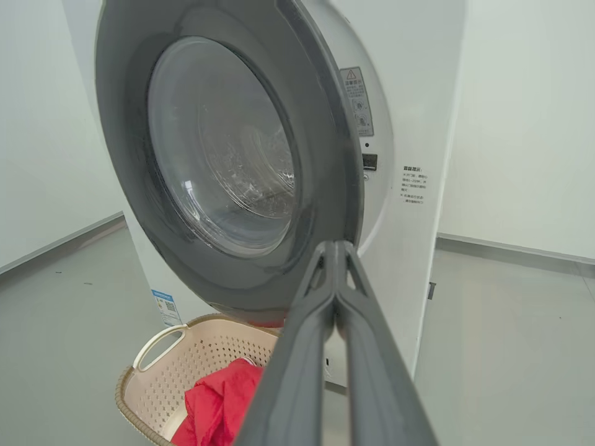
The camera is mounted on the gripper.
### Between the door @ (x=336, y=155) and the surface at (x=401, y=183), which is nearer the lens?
door @ (x=336, y=155)

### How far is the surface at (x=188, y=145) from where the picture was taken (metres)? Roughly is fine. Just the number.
0.49

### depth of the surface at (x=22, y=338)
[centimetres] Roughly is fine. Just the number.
73

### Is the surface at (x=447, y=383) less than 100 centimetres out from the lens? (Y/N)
Y

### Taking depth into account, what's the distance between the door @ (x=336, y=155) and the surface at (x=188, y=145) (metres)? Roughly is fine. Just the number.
0.31

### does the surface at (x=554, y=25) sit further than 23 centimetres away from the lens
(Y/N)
Y

